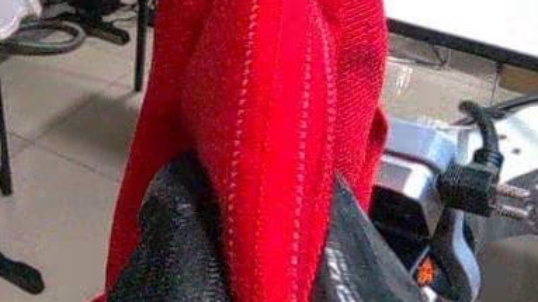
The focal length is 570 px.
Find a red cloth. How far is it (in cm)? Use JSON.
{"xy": [266, 83], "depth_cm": 6.3}
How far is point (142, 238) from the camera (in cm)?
6.8
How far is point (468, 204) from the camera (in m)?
0.255
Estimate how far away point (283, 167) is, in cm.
6.1
